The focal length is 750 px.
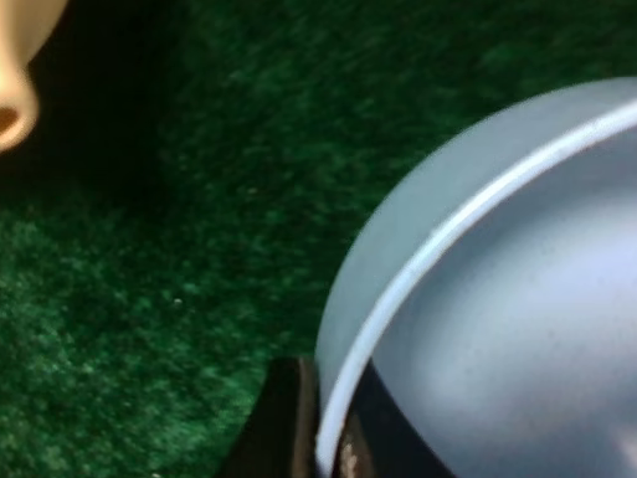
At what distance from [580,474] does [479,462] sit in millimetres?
20

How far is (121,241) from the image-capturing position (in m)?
0.175

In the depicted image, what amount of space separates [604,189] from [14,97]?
97 millimetres

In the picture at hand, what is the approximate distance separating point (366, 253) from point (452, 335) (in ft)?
0.113

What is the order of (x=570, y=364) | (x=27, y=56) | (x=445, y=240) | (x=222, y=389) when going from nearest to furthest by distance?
(x=445, y=240) < (x=27, y=56) < (x=570, y=364) < (x=222, y=389)

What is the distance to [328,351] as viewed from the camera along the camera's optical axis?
0.349 feet

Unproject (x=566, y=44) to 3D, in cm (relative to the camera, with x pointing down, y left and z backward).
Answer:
(-4.7, -6.0, -18.4)

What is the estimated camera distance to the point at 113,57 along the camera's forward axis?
166 mm

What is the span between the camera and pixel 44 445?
18.3cm

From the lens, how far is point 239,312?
0.605 feet

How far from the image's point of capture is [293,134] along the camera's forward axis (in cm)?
17.7

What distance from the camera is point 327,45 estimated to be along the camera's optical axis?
6.83 inches

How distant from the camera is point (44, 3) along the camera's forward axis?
4.92 inches

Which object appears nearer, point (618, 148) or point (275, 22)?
point (618, 148)

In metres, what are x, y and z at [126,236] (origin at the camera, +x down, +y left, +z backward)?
(-0.001, 0.045, -0.175)

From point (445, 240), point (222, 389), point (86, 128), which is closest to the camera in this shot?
point (445, 240)

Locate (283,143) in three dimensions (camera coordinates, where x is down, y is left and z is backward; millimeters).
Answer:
(-23, 8, -177)

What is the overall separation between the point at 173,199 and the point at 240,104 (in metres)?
0.027

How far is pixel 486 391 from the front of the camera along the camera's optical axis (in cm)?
14.1

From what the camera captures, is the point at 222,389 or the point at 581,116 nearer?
the point at 581,116

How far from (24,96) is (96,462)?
0.109 m

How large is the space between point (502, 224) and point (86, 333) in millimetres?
103
